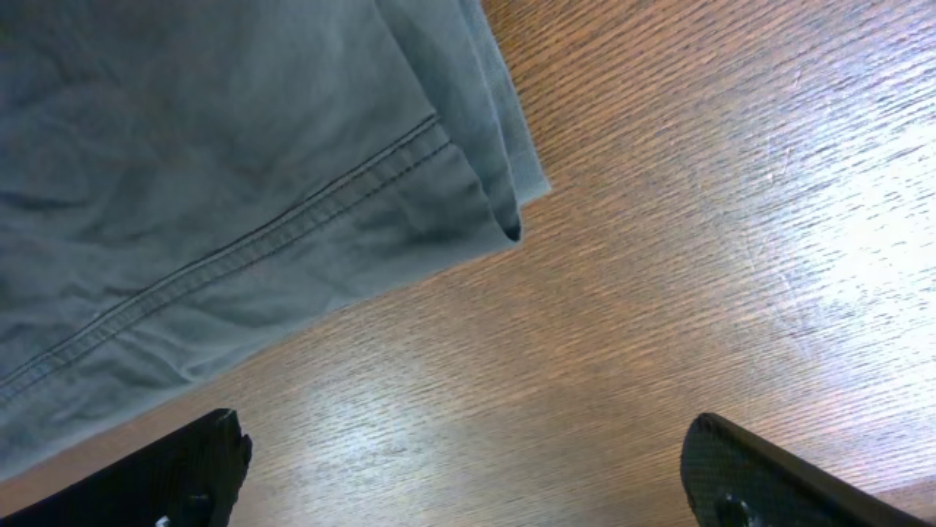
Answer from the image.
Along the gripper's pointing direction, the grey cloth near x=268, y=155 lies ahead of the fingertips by 8.5 cm.
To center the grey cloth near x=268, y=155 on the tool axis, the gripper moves 6.5 cm to the left and 3.8 cm up.
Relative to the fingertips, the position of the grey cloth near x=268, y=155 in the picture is higher.
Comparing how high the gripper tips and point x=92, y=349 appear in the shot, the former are lower.
